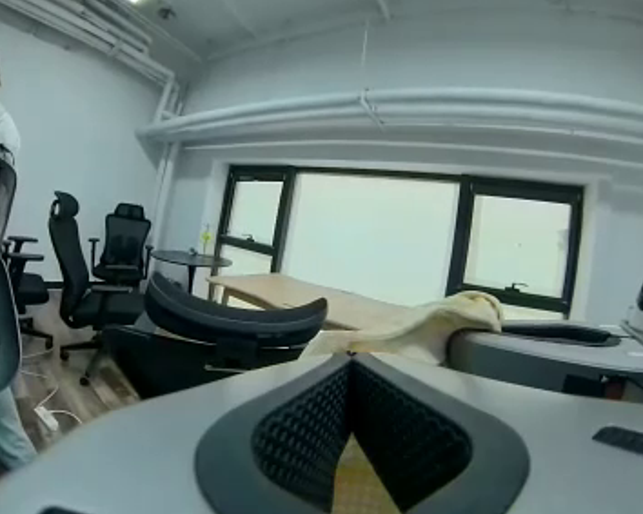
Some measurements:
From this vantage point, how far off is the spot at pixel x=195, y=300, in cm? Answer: About 44.3 cm.
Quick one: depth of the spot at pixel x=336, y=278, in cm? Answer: About 273.8 cm.
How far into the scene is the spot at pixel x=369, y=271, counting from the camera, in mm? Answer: About 2565 mm.
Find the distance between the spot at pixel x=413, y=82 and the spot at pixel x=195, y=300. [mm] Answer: About 2331 mm.
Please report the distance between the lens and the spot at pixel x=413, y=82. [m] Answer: About 1.923 m.
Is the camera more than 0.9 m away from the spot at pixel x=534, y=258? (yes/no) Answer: Yes.
